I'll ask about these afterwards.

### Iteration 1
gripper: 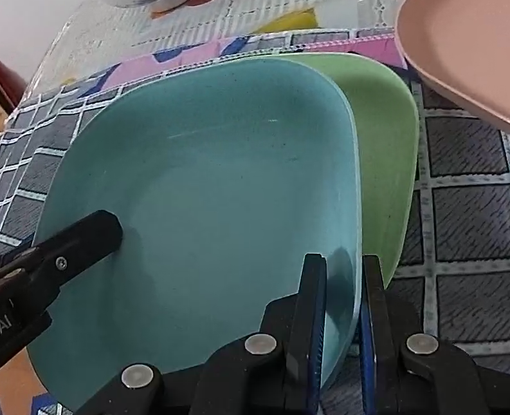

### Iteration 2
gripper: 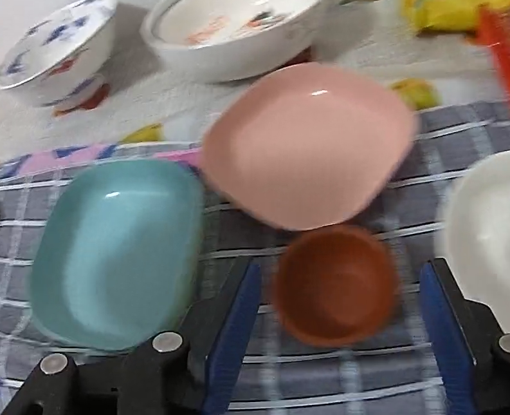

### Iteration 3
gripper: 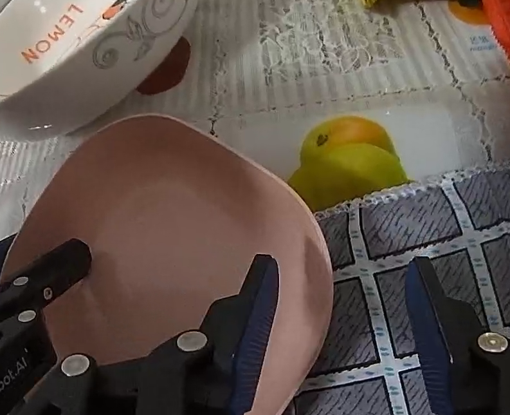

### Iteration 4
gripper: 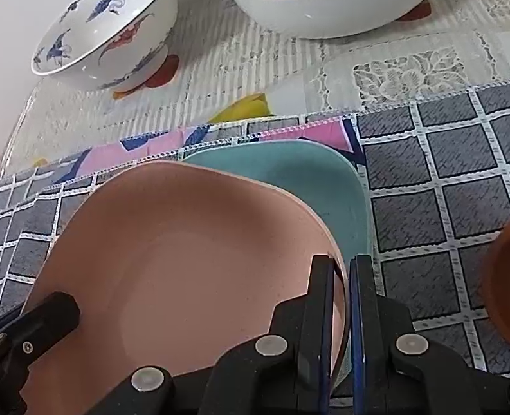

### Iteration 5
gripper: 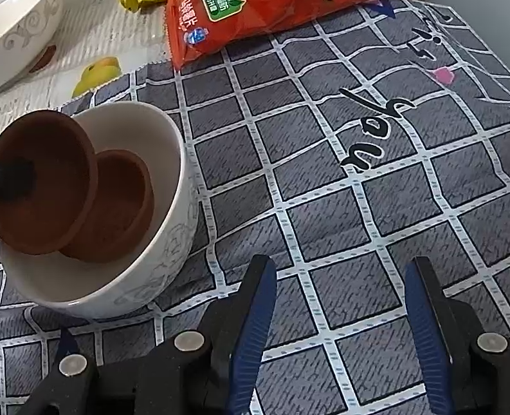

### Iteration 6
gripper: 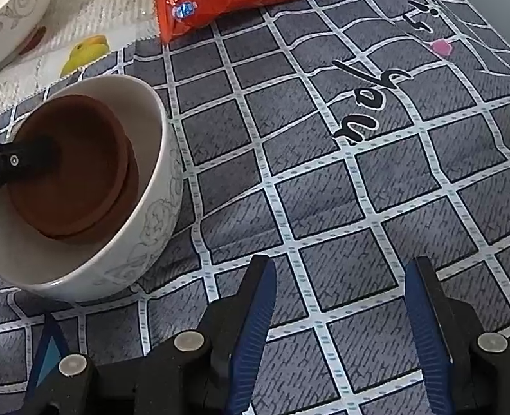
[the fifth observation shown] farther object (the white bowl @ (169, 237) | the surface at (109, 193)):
surface at (109, 193)
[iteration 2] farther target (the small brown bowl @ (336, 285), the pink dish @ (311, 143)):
pink dish
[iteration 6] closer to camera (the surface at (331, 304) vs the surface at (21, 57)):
surface at (331, 304)
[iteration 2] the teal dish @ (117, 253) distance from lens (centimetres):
28.7
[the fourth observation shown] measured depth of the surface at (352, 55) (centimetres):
27.5
